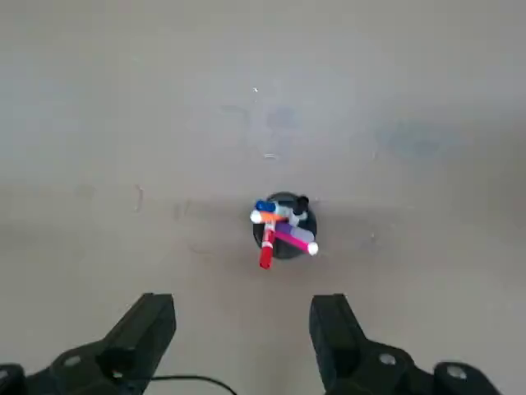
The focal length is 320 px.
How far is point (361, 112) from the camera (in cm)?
51.4
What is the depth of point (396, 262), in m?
0.546
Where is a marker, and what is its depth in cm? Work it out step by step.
Position in the image: (269, 234)
Opposite edges: (264, 268), (270, 222)
Span in pixels = sqrt((270 - 264)^2 + (268 - 222)^2) = 46 px
Actual span ≈ 6.5 cm
Depth = focal length * actual span / span in pixels = 320 * 6.5 / 46 = 45.2 cm
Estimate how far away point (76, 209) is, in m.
0.558
